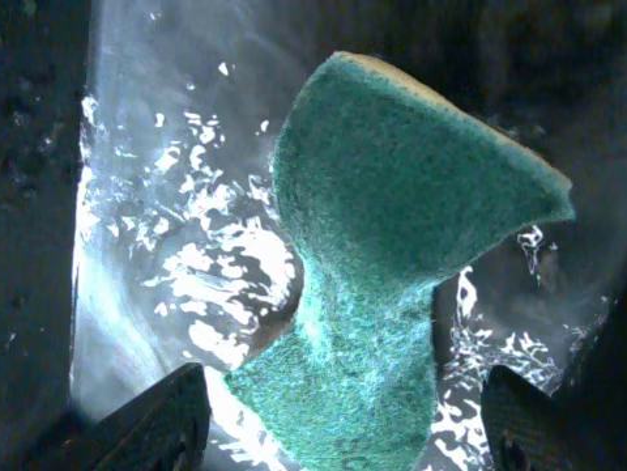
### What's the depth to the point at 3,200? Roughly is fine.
Roughly 13 cm from the viewpoint.

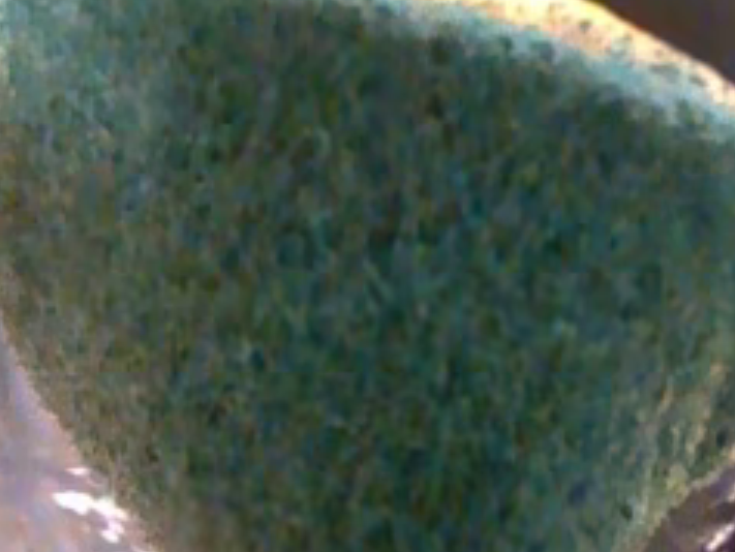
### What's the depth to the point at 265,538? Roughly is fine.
Roughly 7 cm from the viewpoint.

